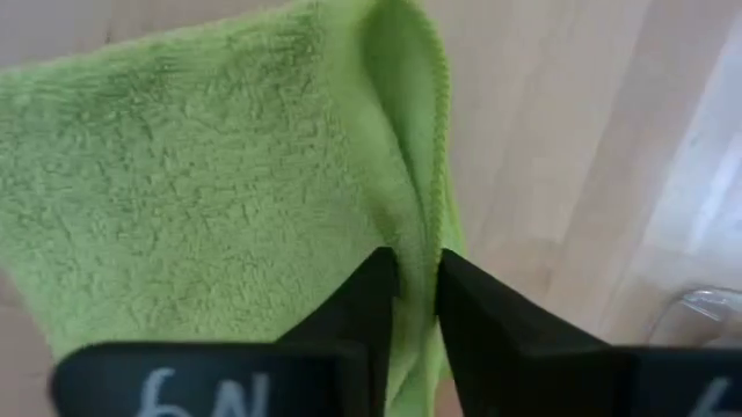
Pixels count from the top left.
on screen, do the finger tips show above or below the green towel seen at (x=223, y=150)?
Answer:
below
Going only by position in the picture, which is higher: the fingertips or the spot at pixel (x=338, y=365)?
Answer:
the fingertips
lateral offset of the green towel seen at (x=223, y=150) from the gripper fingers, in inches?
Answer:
left: 2.4
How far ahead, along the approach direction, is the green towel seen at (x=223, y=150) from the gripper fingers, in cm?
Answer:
2.9
